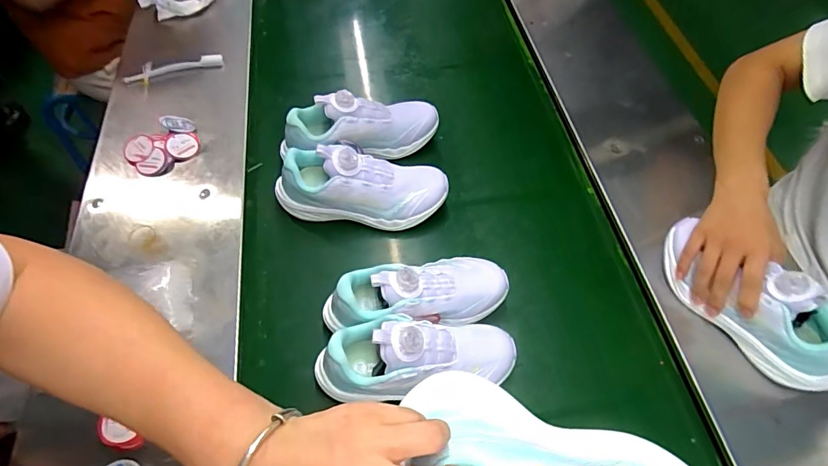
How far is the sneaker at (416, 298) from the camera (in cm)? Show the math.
Edge pixels: (326, 300), (508, 289)
Real span across the line of sight ≈ 24.1 cm
Span in the image = √((508 − 326)² + (300 − 289)²) = 182 px
Focal length ≈ 430 px
Distance from the camera = focal length × real span ÷ span in the image = 430 × 24.1 ÷ 182 = 56.9 cm
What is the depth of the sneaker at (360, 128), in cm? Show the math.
Edge pixels: (285, 124), (438, 126)
Real span across the line of sight ≈ 25.3 cm
Span in the image = √((438 − 285)² + (126 − 124)²) = 153 px
Distance from the camera = focal length × real span ÷ span in the image = 430 × 25.3 ÷ 153 = 71.1 cm
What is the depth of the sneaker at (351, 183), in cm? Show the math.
Edge pixels: (278, 177), (447, 197)
Real span across the line of sight ≈ 26.0 cm
Span in the image = √((447 − 278)² + (197 − 177)²) = 170 px
Distance from the camera = focal length × real span ÷ span in the image = 430 × 26.0 ÷ 170 = 65.8 cm
